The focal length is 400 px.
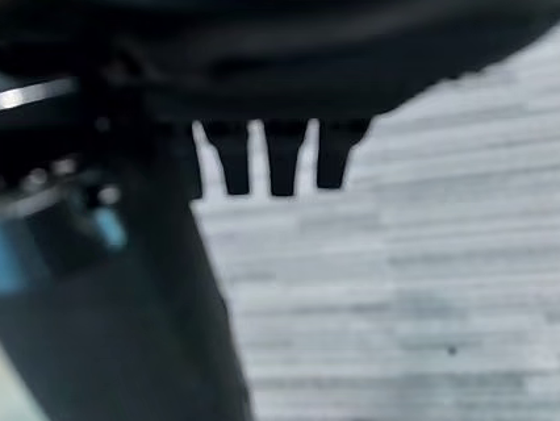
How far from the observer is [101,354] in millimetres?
70

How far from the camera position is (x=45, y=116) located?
6.0 centimetres

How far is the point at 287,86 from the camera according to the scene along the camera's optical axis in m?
0.063

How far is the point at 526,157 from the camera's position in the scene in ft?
2.175

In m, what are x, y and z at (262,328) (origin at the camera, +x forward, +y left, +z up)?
(0.668, 0.030, -0.196)

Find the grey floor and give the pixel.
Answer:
[513, 262]

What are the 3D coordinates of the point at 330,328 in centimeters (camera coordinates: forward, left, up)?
(64.2, -8.0, -18.8)

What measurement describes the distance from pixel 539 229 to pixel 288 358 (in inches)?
17.31

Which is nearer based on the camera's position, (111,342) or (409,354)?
(111,342)

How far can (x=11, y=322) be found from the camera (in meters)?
0.065

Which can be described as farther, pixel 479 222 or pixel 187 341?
pixel 479 222

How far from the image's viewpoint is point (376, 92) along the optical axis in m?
0.067

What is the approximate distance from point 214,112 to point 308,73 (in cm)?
1.8

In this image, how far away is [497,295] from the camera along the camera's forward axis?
1.983ft

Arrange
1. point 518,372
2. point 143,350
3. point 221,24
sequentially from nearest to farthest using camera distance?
point 221,24 < point 143,350 < point 518,372

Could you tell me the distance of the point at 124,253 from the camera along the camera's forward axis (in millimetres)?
64

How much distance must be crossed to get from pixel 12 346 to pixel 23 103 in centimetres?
4.1
